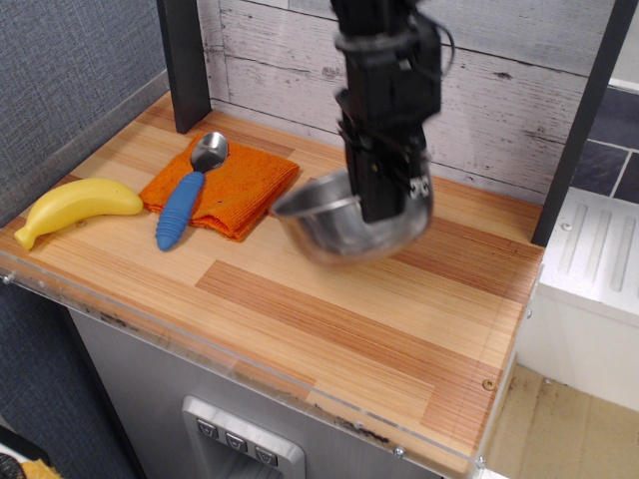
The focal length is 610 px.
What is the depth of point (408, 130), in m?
0.32
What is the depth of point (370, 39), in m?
0.31
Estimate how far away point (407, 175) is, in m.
0.32
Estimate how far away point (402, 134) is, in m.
0.32
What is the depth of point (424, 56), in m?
0.32
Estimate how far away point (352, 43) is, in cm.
30.7
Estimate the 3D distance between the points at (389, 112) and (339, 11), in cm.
5.9
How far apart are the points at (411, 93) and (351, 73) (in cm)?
3.5
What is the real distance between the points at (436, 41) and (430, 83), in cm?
2.2
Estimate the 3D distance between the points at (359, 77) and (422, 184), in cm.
6.6
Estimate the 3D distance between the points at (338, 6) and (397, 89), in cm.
5.3
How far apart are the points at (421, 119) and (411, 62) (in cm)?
3.0
